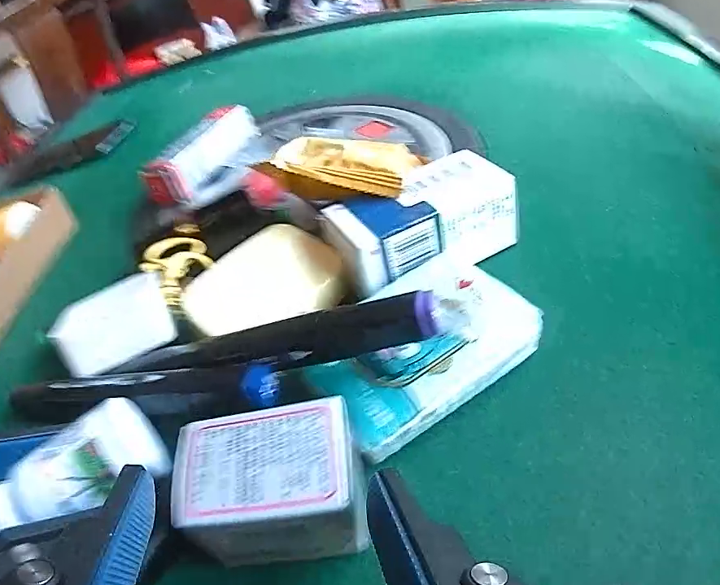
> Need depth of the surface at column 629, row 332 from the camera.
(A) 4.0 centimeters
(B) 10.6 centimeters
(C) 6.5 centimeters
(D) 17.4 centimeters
D
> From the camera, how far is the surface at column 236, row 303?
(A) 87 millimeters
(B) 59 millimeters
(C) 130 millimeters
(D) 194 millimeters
D
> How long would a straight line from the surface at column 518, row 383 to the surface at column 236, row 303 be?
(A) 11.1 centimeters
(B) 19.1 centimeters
A
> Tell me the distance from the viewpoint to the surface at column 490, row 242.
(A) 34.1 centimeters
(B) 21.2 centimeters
B
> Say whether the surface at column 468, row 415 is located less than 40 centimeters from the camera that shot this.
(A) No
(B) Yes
B
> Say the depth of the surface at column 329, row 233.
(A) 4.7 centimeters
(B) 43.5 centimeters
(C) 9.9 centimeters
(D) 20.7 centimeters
D
